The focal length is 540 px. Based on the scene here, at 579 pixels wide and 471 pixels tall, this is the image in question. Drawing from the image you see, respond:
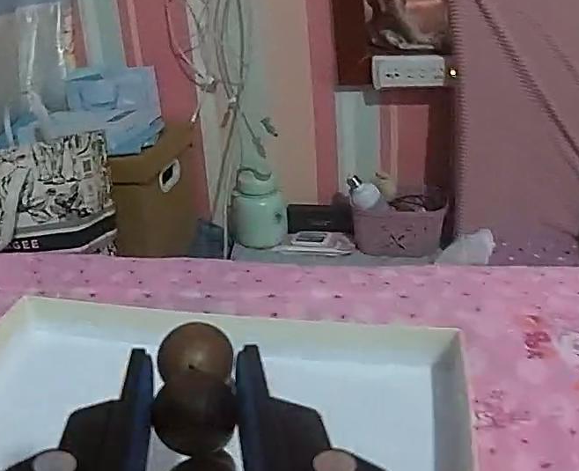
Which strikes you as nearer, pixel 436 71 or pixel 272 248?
pixel 436 71

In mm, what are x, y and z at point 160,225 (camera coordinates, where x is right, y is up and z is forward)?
(-243, 18, 1011)

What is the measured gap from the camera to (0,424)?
1.021ft

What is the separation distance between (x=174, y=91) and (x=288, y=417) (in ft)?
3.589

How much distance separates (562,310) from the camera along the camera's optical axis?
0.391m

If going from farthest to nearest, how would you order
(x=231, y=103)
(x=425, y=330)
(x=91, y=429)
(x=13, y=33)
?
(x=231, y=103) → (x=13, y=33) → (x=425, y=330) → (x=91, y=429)

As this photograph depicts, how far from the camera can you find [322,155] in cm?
113.5

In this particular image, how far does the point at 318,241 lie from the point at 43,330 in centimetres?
78.6

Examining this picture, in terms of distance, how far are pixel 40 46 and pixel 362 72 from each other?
684 millimetres

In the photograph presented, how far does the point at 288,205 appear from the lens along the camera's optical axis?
46.35 inches

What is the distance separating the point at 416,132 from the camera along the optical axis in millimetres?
1094

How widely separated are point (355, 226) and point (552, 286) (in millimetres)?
690

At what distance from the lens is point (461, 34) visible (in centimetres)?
89.8

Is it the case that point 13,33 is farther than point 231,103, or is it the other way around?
point 231,103

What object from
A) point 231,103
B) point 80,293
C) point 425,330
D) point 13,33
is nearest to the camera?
point 425,330

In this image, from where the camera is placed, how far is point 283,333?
1.203 feet

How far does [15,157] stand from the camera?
74.0 centimetres

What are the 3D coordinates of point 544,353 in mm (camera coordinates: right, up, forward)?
(182, -82, 348)

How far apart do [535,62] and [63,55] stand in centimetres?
97.1

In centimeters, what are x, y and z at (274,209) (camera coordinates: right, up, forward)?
(-3.1, 5.4, 112.2)

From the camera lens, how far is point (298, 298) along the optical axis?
0.429 m

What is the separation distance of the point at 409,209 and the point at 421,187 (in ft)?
0.274

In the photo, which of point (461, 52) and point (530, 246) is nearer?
point (461, 52)
